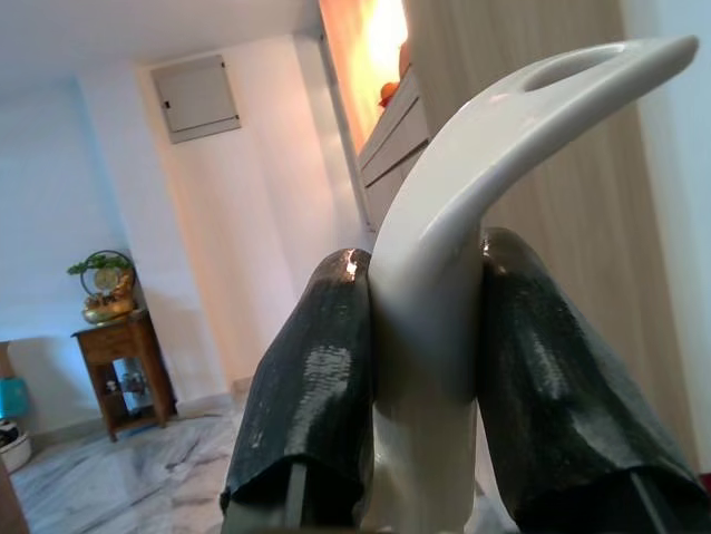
**Point <422, 251> and point <633, 254>: which of them is farther from the lens?
A: point <422, 251>
B: point <633, 254>**
B

**How far is it from point <456, 17> over to point <422, 251>?
A: 183 centimeters
B: 349 centimeters
C: 96 centimeters
D: 664 centimeters**
C

**Who is nearer to the camera, point <451, 384> or point <656, 304>?
A: point <656, 304>
B: point <451, 384>**
B

**Next, the distance between point <601, 177> and point <633, 254>.
A: 39 centimeters
B: 167 centimeters
C: 19 centimeters
D: 81 centimeters**
C

**How far is it from point <656, 304> over to point <451, 384>?
A: 58 centimeters
B: 113 centimeters**
B

**For this image, determine the depth of point <601, 177>.
A: 95 centimeters
B: 220 centimeters
C: 144 centimeters**
A

**depth from camera for point <680, 264>
A: 189 centimeters
B: 24 centimeters
C: 48 centimeters
D: 95 centimeters**
D

